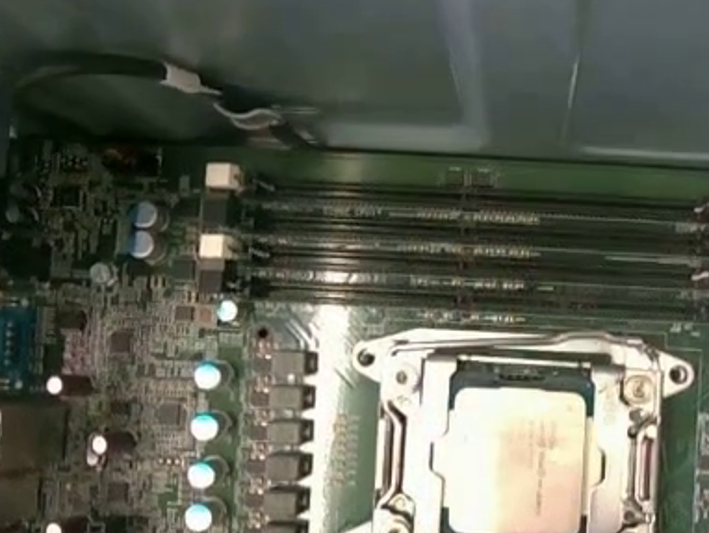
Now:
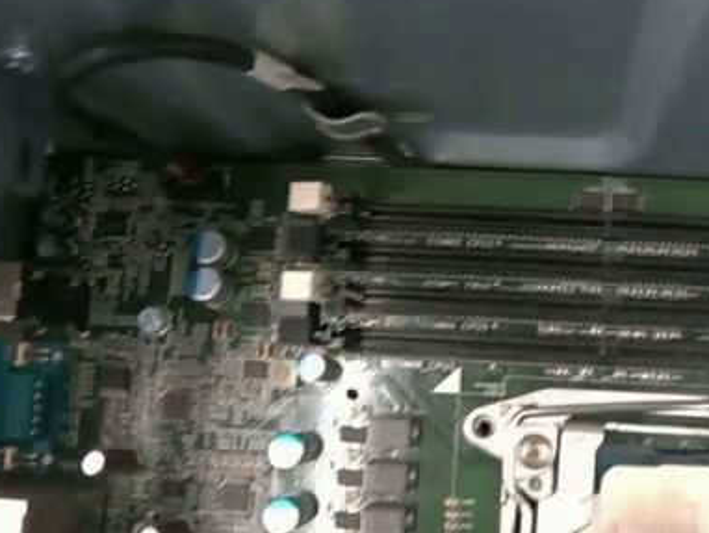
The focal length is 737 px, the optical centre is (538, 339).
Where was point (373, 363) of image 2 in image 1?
[278, 307]
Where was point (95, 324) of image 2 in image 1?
[55, 276]
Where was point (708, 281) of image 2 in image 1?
[545, 243]
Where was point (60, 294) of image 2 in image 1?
[25, 252]
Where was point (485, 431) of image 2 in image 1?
[367, 362]
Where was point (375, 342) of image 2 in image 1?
[279, 291]
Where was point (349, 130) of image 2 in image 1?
[253, 122]
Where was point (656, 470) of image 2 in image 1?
[497, 392]
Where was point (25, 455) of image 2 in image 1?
[0, 381]
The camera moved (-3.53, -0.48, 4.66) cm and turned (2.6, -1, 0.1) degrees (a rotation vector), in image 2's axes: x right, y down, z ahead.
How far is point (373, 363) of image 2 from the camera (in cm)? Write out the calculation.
Same point in image 1: (278, 307)
Lens distortion: small
Corrected for the turn = (278, 307) rotated by (-2.6, 1, -0.1) degrees = (293, 341)
Parallax in x = 293 - 373 = -80 px
Pixels from centre = 293 - 538 = -245 px
Depth = (focal length · move right - pixels from centre · move ahead) / parallax = (737 · (-3.53) - (-245) · 4.66) / (-80) = (-2601.61 - (-1141.7)) / (-80) = -1459.91 / (-80) = 18.2 cm
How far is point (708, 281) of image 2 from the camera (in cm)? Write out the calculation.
Same point in image 1: (545, 243)
Lens distortion: small
Corrected for the turn = (545, 243) rotated by (-2.6, 1, -0.1) degrees = (558, 277)
Parallax in x = 558 - 708 = -150 px
Pixels from centre = 558 - 538 = 20 px
Depth = (focal length · move right - pixels from centre · move ahead) / parallax = (737 · (-3.53) - 20 · 4.66) / (-150) = (-2601.61 - 93.2) / (-150) = -2694.81 / (-150) = 18.0 cm
